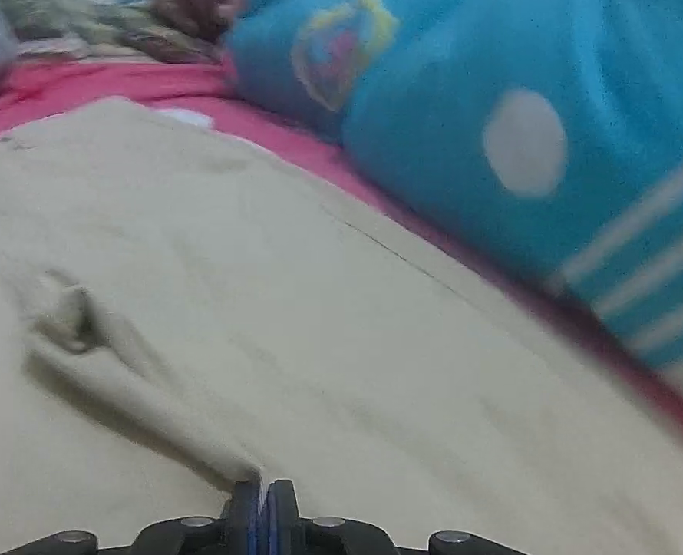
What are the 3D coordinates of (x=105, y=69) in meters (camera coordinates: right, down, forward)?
(-0.288, -0.273, 0.659)

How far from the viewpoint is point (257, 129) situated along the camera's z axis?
1.762 ft

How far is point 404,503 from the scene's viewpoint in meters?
0.185

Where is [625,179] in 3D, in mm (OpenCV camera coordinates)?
(140, -52, 259)

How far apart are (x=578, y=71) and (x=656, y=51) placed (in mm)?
46

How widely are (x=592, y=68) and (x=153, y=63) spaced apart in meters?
0.640

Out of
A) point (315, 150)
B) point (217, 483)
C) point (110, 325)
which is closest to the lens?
point (217, 483)

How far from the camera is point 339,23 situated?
479 millimetres

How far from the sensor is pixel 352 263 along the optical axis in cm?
32.9

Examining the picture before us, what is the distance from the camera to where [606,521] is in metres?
0.203

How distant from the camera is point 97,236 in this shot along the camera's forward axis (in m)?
0.281

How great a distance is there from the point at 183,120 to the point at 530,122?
341 millimetres

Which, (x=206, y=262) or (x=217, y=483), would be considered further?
(x=206, y=262)

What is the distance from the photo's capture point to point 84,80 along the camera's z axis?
2.003ft

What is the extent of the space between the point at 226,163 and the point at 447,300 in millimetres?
198

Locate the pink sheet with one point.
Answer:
(118, 86)

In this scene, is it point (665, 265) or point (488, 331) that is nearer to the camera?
point (665, 265)

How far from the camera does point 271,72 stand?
0.540m
